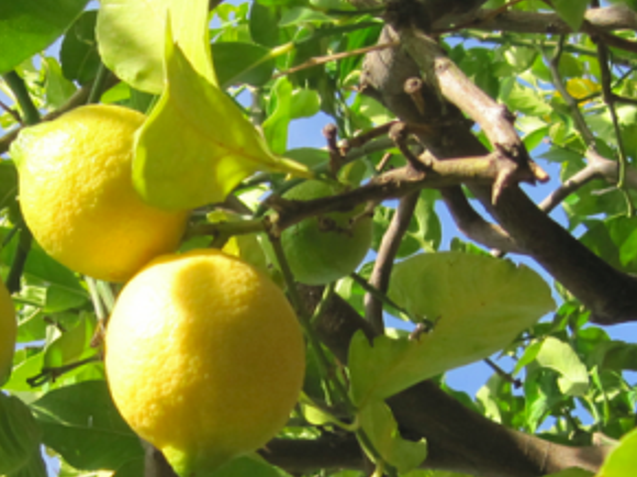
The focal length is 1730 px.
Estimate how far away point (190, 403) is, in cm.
62.7
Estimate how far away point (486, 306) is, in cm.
67.1
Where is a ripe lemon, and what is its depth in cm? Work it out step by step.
Location: (203, 359)
Edges: (190, 253), (218, 464)
Size in pixels = sqrt((218 - 190)^2 + (464 - 253)^2) = 213 px
Real size: about 7.7 cm
Distance from the camera = focal length * real size / size in pixels = 1730 * 7.7 / 213 = 62.5 cm
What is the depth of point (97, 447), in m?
0.898
